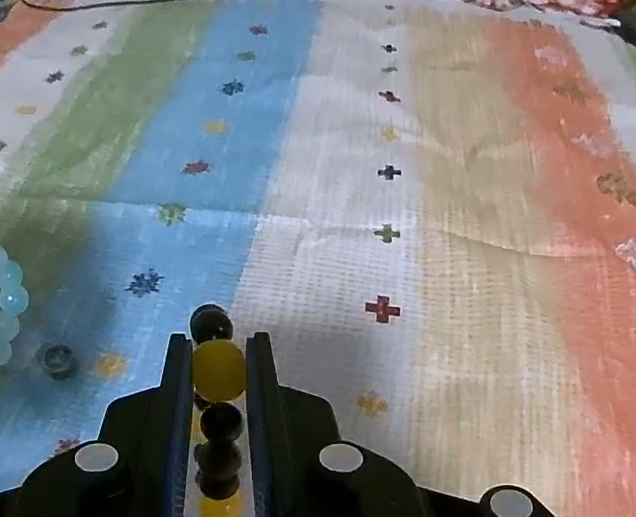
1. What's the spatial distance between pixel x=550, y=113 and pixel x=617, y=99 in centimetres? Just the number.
11.1
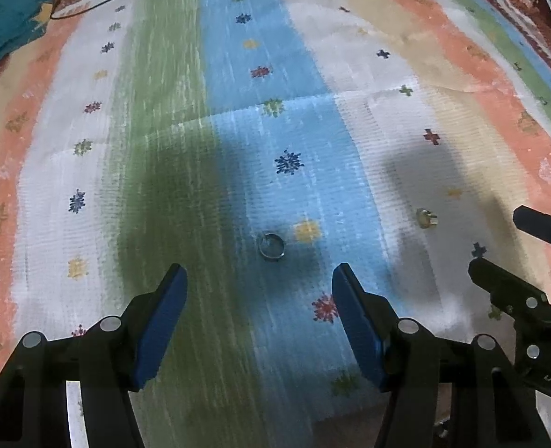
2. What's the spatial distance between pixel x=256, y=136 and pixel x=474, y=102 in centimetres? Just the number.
26.4
